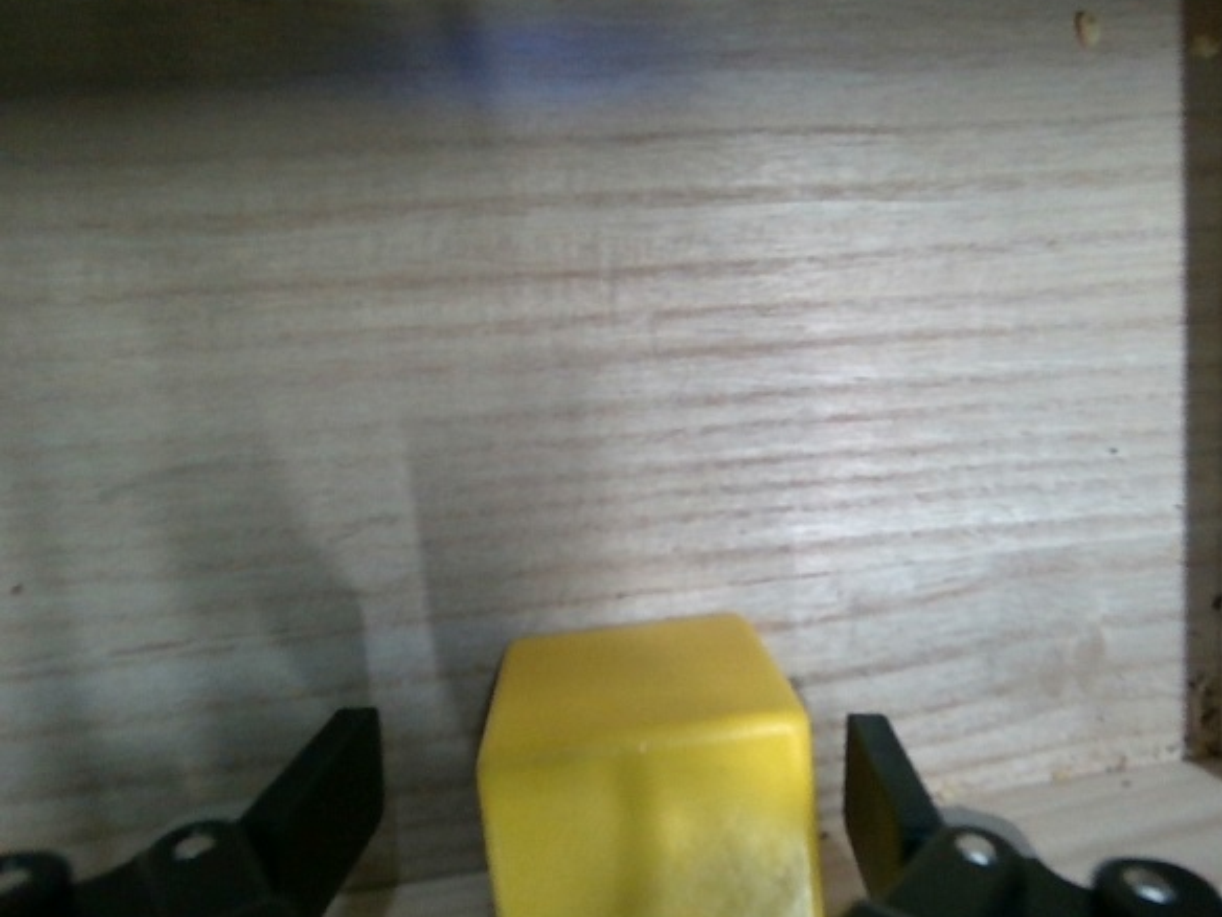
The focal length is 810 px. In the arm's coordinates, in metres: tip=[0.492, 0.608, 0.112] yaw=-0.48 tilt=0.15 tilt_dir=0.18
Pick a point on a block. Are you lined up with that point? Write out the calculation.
Block: at (643, 775)
Where the gripper would land: (621, 735)
Gap right in the image ≈ 0.000 m
Gap up in the image ≈ 0.010 m, after correcting for the viewing angle (in raw pixels, the point is below the landing spot)
Image right, in the arm's axes = (cos(yaw), sin(yaw)) = (cos(-0.48), sin(-0.48)) = (0.887, -0.462)
Image up, in the arm's axes = (-sin(yaw), cos(yaw)) = (0.462, 0.887)
Move = gap right · image right + gap up · image up = 0.000 · (0.887, -0.462) + 0.010 · (0.462, 0.887) = (0.005, 0.009) m
New position = tip + move = (0.492, 0.608) + (0.005, 0.009) = (0.497, 0.617) m
Distance to move = √(0.005² + 0.009²) = 0.010 m
Lined up (within 0.02 m)? 0.010 < 0.02, so yes
